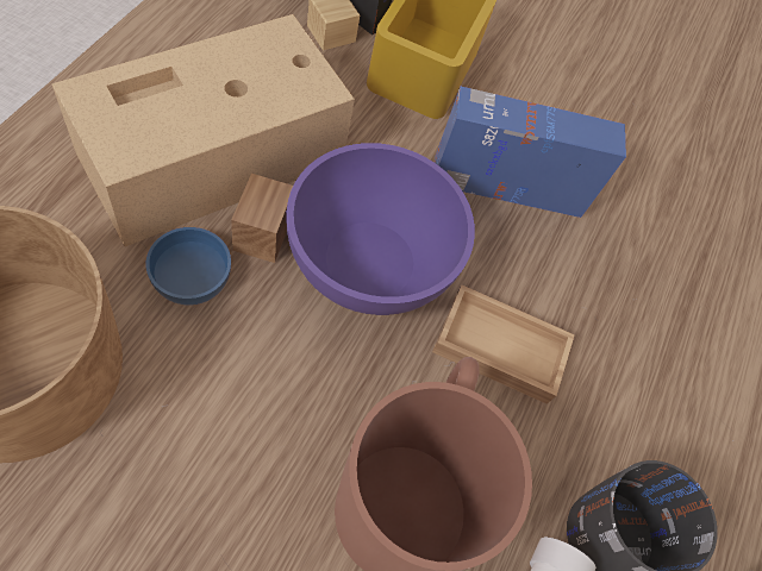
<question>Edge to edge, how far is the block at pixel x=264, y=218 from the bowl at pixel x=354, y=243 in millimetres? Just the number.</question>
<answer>4</answer>
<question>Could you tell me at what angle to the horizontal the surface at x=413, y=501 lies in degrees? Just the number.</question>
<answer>0</answer>
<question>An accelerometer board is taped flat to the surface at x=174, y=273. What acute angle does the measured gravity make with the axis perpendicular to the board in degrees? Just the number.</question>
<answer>0</answer>
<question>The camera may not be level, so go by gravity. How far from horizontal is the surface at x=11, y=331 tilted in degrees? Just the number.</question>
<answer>0</answer>
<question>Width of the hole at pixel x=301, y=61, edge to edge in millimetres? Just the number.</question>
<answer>12</answer>
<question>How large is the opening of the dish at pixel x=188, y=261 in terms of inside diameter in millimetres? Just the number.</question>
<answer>46</answer>
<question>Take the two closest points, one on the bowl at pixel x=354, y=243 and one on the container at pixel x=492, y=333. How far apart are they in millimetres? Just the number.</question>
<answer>14</answer>
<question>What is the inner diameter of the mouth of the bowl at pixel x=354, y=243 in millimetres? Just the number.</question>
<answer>105</answer>
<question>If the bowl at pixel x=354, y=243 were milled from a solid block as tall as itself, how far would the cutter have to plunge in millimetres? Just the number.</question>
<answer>50</answer>
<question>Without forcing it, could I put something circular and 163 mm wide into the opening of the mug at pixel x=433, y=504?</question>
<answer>No</answer>
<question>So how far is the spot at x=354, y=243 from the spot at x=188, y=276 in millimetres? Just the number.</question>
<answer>108</answer>
